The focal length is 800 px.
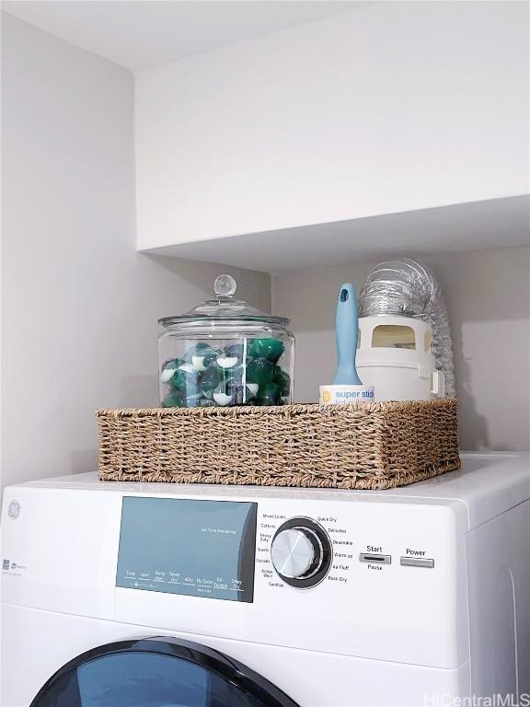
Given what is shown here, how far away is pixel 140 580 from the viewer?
1.12m

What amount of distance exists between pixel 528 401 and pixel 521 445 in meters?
0.09

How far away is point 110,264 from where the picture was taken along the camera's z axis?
1.65m

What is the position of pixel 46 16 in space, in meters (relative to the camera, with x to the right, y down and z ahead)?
(-0.40, -0.61, 1.45)

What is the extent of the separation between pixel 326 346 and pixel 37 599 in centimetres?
99

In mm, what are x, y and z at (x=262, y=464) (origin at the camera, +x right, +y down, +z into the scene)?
(-3, 167, 1204)

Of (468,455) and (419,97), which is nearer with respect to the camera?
(419,97)

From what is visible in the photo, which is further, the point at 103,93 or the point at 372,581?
the point at 103,93

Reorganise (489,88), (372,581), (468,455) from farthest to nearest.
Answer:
(468,455) → (489,88) → (372,581)

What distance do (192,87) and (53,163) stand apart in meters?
0.32

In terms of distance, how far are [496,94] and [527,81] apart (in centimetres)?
5

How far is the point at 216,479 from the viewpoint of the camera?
48.4 inches

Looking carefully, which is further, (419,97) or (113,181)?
(113,181)

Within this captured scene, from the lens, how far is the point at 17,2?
1.39 metres

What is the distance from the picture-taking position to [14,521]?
1.27 metres

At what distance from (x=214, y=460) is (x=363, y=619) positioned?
380 mm

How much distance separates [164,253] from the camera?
1735 mm

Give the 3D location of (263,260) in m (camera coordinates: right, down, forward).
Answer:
(0.00, -0.22, 1.85)

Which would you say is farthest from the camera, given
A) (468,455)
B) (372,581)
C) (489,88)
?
(468,455)

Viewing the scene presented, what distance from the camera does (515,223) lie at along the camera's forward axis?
1488mm

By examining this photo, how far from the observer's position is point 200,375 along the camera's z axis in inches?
53.2

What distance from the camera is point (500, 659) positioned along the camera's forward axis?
105 centimetres

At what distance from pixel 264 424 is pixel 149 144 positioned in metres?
0.76
